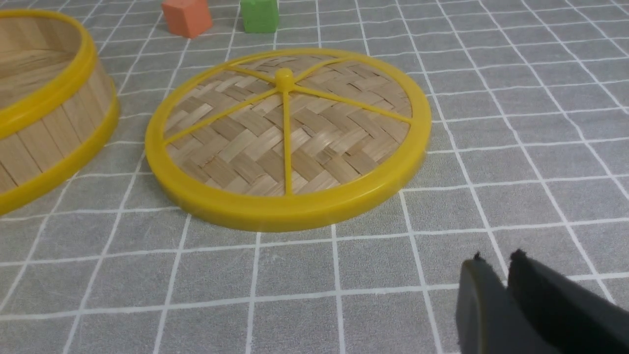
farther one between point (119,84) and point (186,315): point (119,84)
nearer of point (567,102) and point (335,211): point (335,211)
